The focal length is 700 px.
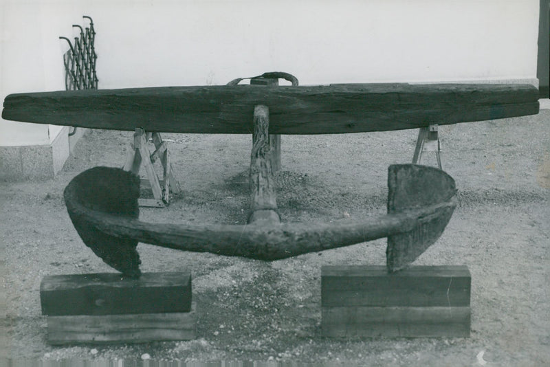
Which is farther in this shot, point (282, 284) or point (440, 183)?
point (282, 284)

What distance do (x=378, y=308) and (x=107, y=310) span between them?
1.33m

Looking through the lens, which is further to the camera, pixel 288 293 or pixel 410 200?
pixel 288 293

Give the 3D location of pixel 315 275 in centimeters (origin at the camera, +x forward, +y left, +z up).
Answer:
(430, -25, -57)

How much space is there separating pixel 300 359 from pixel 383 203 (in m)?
2.63

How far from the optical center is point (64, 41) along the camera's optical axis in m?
7.43

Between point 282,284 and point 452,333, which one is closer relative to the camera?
point 452,333

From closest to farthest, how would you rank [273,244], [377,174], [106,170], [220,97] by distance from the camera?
[273,244], [106,170], [220,97], [377,174]

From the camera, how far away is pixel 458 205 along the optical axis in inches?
223

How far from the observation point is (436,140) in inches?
204

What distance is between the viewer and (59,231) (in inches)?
204

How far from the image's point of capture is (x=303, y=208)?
5.61 meters

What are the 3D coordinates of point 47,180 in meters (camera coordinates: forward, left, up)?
(6.32, 2.06, 0.03)

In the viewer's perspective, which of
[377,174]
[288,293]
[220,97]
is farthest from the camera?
[377,174]

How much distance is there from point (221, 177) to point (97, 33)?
2.95 metres

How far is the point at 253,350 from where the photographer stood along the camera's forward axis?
11.2 ft

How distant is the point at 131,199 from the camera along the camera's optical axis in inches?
131

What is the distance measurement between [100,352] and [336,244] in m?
1.33

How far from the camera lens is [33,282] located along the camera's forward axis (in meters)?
4.31

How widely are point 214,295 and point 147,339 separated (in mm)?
661

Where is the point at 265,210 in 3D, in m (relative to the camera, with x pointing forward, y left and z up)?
(3.12, 0.04, -0.12)

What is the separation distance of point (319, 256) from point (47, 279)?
186 cm

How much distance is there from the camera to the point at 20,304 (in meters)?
3.99
